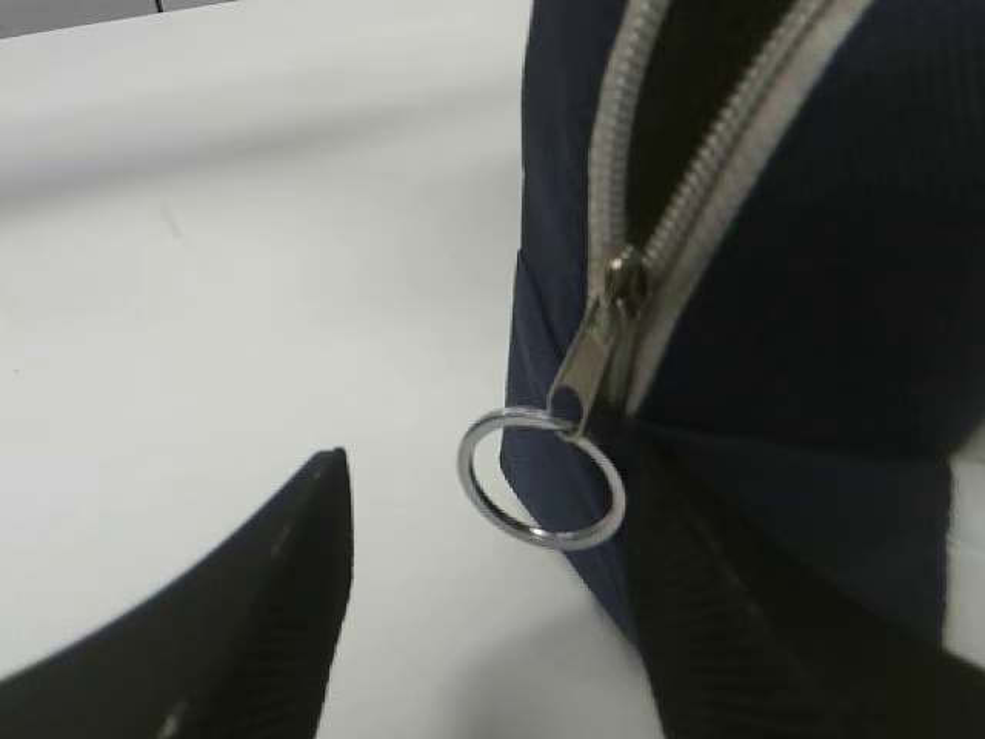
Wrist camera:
need to line the fingers up with the bag located at 862,308, which way, left or right?

right

Tell me the up/down offset of the bag located at 862,308 relative to the end effector's line of sight in the wrist image.

0.035m up

How far back from the lens is the bag located at 862,308?

around 0.102m

